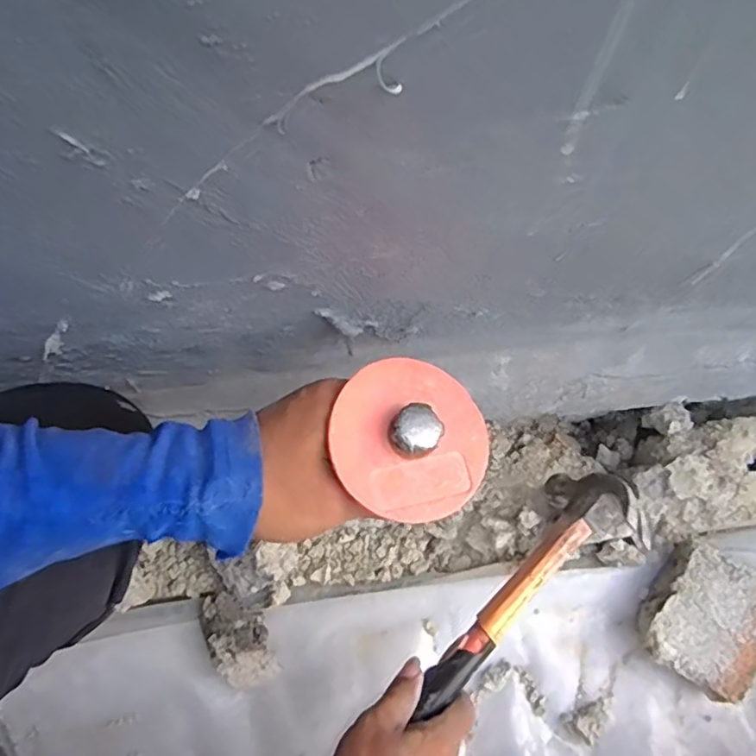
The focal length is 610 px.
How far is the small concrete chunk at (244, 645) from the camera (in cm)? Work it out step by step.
Opposite edges: (222, 591), (252, 686)
Real span ≈ 8.7 cm
Span in the image = √((252 - 222)² + (686 - 591)²) = 100 px
Depth = focal length · real span / span in the image = 610 · 8.7 / 100 = 53.1 cm
